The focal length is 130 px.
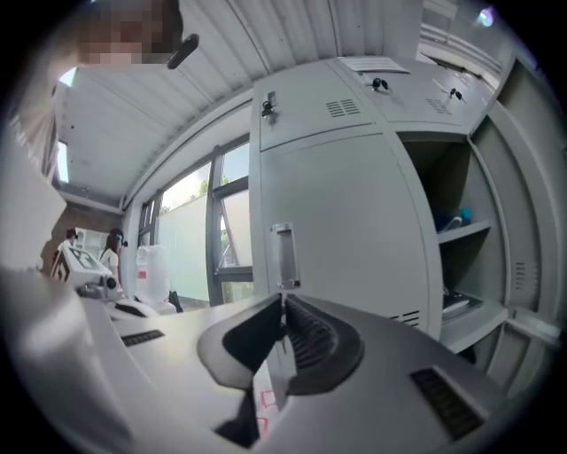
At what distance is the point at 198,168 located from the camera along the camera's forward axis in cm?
165.2

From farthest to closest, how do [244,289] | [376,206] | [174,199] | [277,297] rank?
[174,199], [244,289], [376,206], [277,297]

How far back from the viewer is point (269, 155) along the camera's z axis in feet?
0.877

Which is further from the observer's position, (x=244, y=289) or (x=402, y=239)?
(x=244, y=289)

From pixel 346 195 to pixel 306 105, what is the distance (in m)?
0.270

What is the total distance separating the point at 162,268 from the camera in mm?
828

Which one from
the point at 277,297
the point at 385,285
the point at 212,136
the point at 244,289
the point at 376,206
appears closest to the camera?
the point at 277,297

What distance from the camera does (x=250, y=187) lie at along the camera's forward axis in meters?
0.269

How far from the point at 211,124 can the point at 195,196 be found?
3.005 feet

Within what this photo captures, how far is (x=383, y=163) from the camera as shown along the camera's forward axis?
0.615 feet

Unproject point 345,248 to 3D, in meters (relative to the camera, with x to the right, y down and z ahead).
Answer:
(0.090, 0.031, 0.189)

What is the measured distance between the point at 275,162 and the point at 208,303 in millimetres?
1531

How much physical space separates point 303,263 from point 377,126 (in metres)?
0.306

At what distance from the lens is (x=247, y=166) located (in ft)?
4.419

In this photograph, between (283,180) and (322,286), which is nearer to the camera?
(322,286)

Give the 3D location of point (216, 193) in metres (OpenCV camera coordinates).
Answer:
(-0.735, -0.370, 1.323)

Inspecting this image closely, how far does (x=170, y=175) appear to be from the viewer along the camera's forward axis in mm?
1757

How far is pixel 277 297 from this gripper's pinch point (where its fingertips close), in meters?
0.006

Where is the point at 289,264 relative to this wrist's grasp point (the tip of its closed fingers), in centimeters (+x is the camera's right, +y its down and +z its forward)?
(1.4, 0.7, 10.8)

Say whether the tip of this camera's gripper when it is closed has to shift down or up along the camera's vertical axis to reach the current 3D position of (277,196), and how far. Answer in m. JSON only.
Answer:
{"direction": "up", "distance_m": 0.112}

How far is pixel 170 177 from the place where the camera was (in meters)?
1.822

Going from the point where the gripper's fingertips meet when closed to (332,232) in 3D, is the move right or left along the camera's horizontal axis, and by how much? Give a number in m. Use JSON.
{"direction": "right", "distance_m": 0.081}

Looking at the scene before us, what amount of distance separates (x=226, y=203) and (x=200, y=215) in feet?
1.293

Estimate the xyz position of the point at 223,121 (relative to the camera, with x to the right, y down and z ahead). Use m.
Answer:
(-0.669, -1.161, 1.158)

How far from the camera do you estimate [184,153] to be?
1442mm

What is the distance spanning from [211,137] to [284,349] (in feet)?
6.422

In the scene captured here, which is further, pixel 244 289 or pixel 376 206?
pixel 244 289
